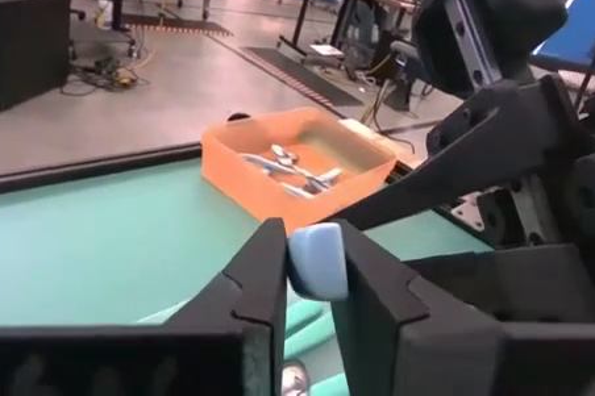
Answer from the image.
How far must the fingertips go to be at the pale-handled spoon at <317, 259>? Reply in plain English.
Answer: Straight-line range from the fingertips to the pale-handled spoon at <317, 259>: 0.9 inches.
